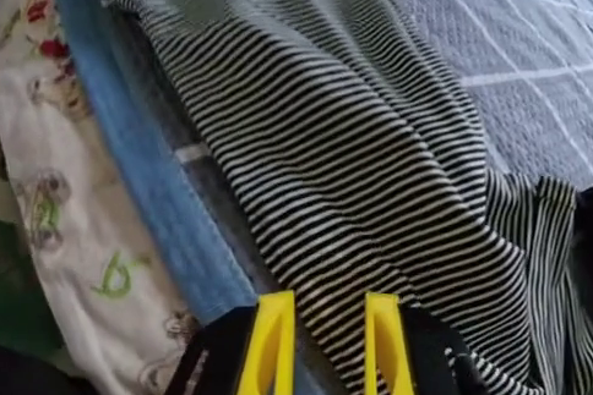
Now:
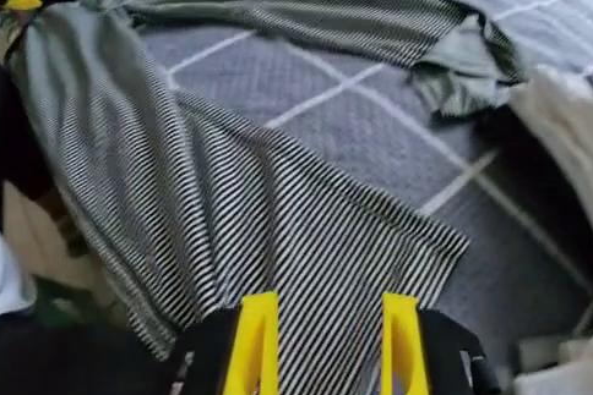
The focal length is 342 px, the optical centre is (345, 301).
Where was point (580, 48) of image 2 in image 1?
out of view
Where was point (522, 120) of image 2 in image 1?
out of view
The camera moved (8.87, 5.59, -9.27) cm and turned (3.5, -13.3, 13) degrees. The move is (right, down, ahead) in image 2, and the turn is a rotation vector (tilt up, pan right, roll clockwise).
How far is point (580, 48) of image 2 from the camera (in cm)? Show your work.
Same point in image 1: out of view, so can't triangulate
Depth by eye ≈ 38.0 cm
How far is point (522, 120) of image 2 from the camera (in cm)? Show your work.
Same point in image 1: out of view, so can't triangulate
Depth by eye ≈ 26.2 cm
